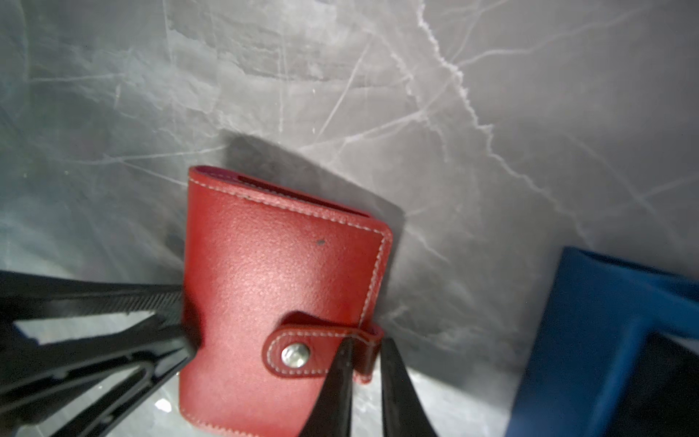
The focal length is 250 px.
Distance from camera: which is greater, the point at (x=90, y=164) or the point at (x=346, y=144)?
Checking the point at (x=90, y=164) against the point at (x=346, y=144), the farther from the camera turns out to be the point at (x=90, y=164).
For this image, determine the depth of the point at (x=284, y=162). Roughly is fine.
In this image, the depth of the point at (x=284, y=162) is roughly 96 millimetres.
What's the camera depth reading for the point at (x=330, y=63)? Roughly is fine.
From where the picture was taken, the point at (x=330, y=63) is about 84 millimetres away.
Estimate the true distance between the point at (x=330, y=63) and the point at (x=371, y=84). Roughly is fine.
The actual distance between the point at (x=330, y=63) and the point at (x=371, y=84) is close to 16 millimetres.
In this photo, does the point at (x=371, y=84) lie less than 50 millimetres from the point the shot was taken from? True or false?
false
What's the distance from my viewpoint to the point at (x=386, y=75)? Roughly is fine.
The point at (x=386, y=75) sits 80 millimetres from the camera.
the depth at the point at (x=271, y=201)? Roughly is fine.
Seen from the camera, the point at (x=271, y=201) lies at a depth of 83 millimetres.
